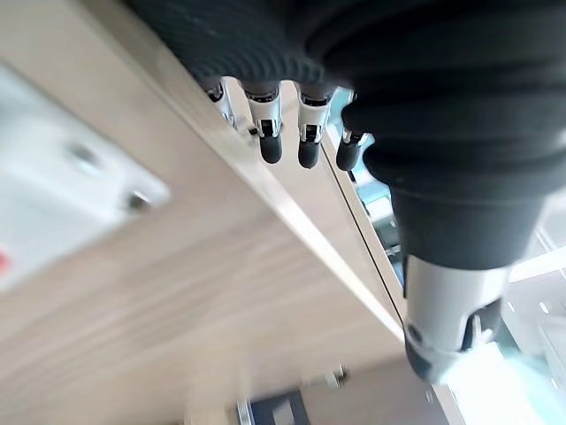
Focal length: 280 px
Question: For this image, determine the depth of point column 195, row 292. (in m)
Answer: 0.149 m.

Question: For this image, determine the depth of point column 118, row 143. (in m)
Answer: 0.079 m.

Question: For this image, determine the depth of point column 258, row 203. (in m)
Answer: 0.107 m.

Question: For this image, determine the depth of point column 510, row 170. (in m)
Answer: 0.049 m.

Question: For this image, determine the depth of point column 439, row 364. (in m)
Answer: 0.087 m.

Question: For this image, determine the depth of point column 123, row 243. (in m)
Answer: 0.107 m.

